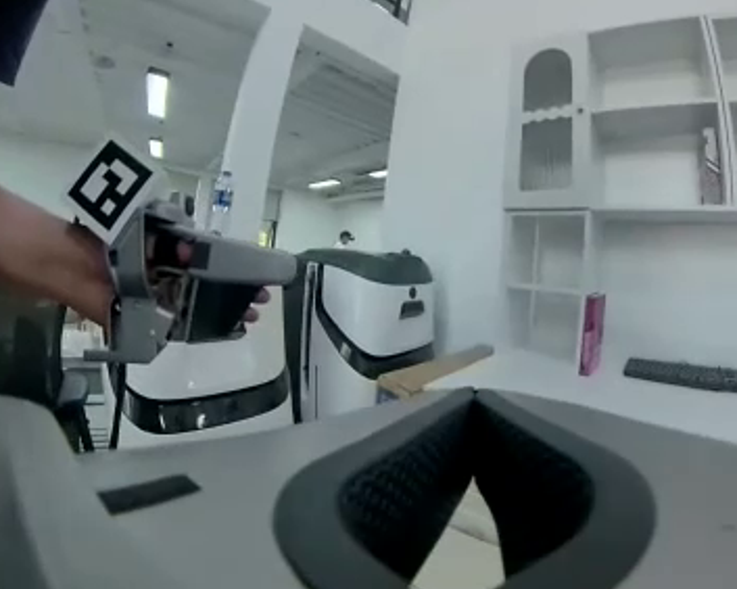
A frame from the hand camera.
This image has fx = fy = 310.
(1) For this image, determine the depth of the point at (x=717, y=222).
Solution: 59.8 cm
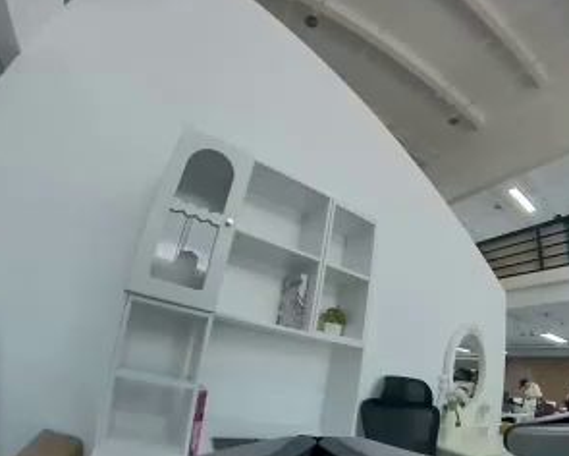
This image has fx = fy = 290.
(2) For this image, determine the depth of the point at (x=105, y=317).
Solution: 110.4 cm
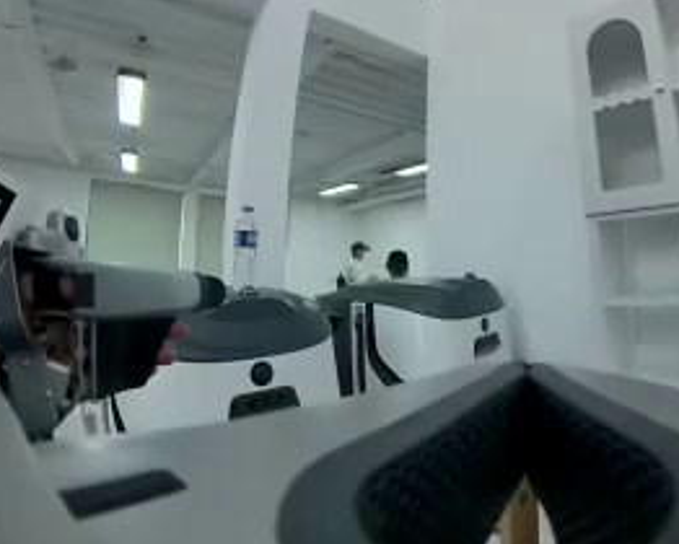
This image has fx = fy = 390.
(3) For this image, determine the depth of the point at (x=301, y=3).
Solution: 183.7 cm
